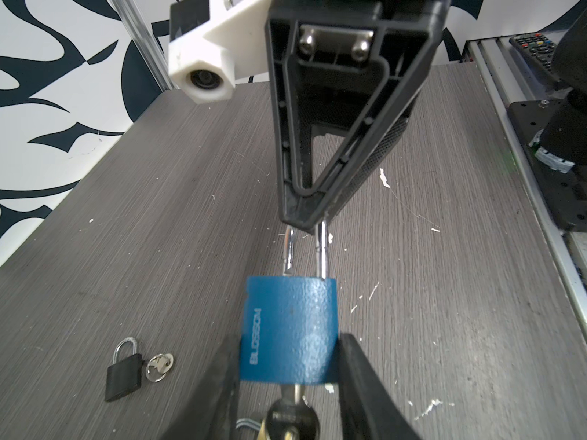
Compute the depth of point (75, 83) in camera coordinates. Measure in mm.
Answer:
I'd estimate 487 mm.
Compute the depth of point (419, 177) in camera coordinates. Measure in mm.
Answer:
I'd estimate 324 mm.
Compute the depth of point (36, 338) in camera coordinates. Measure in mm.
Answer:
I'd estimate 294 mm.
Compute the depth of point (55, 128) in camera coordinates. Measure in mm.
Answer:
I'd estimate 461 mm.
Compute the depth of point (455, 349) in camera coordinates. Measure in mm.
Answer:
I'd estimate 217 mm.
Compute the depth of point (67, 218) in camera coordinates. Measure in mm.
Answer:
I'd estimate 414 mm.
